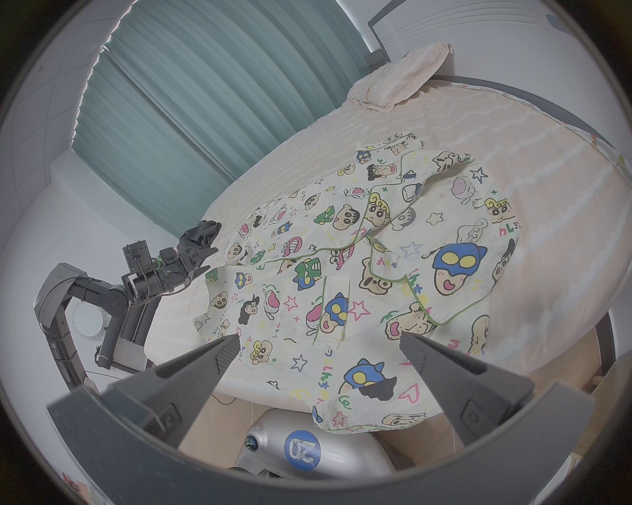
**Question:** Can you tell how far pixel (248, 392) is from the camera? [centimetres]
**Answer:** 21.5 cm.

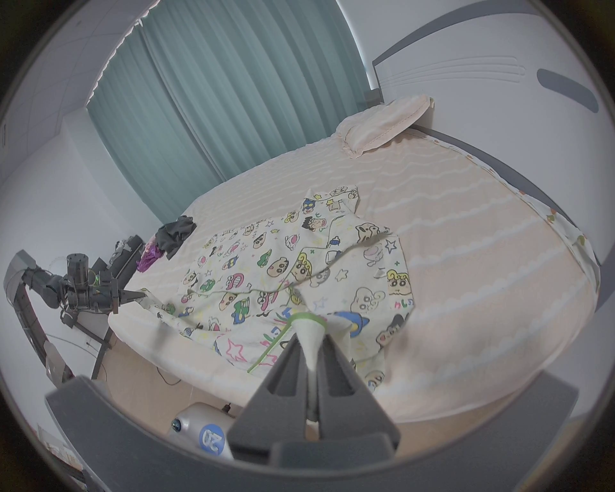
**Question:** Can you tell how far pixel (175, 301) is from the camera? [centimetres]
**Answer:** 37.2 cm.

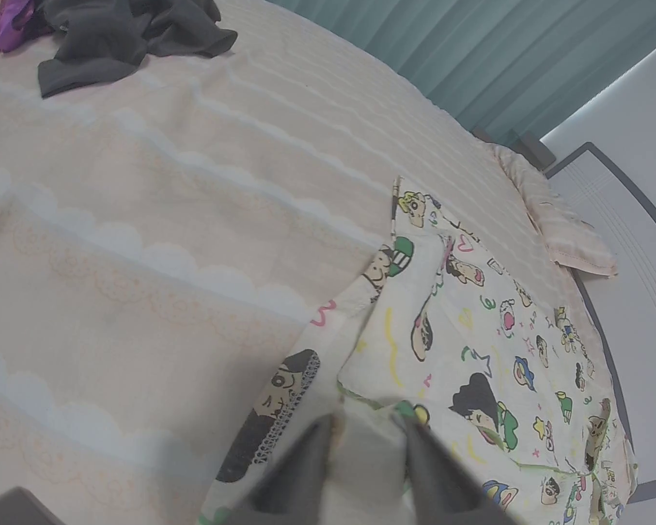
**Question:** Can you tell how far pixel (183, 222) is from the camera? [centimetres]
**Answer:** 12.5 cm.

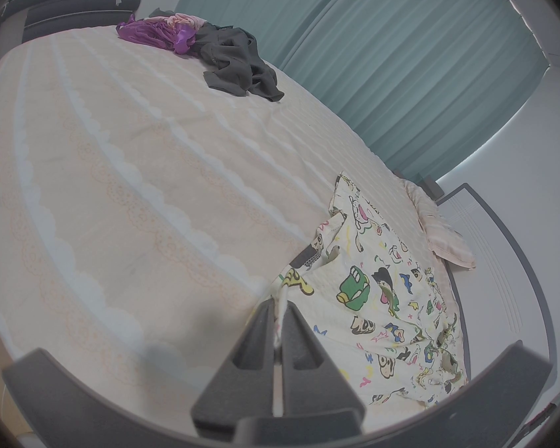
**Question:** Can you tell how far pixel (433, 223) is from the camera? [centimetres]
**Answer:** 70.1 cm.

